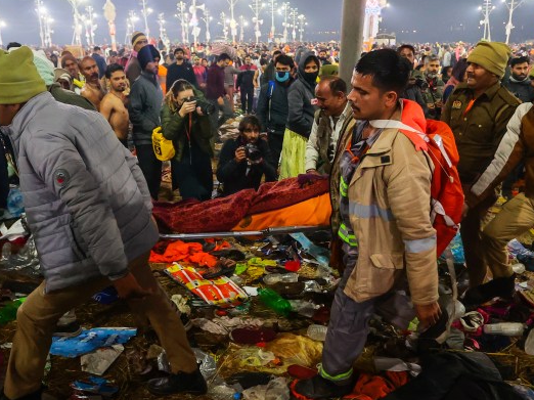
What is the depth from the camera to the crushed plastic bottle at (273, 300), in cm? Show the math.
Edge pixels: (258, 290), (291, 312)
True size parallel to the image plane ≈ 38.4 cm
Size in pixels = √((291 − 258)² + (312 − 290)²) = 40 px
Focal length ≈ 440 px
Depth = focal length × true size / size in pixels = 440 × 38.4 / 40 = 422.4 cm
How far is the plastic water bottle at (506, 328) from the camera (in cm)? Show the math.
Edge pixels: (482, 328), (524, 329)
True size parallel to the image plane ≈ 35.3 cm
Size in pixels = √((524 − 482)² + (329 − 328)²) = 42 px
Depth = focal length × true size / size in pixels = 440 × 35.3 / 42 = 369.8 cm
